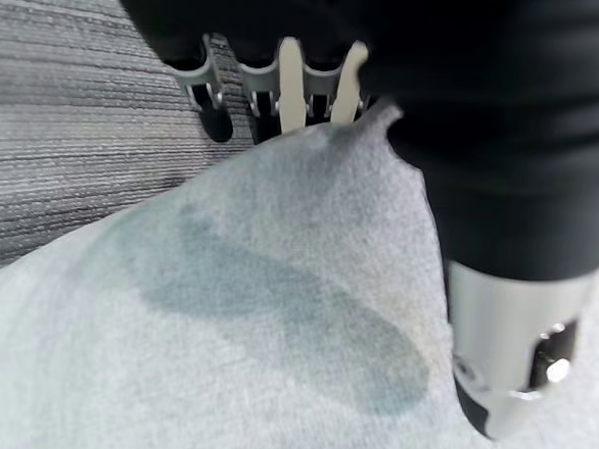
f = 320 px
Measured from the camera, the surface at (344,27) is 0.06 meters away.
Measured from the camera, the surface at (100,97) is 0.27 meters away.
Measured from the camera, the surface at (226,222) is 0.10 meters away.
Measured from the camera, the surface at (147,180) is 0.28 meters away.
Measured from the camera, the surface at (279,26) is 0.07 meters away.
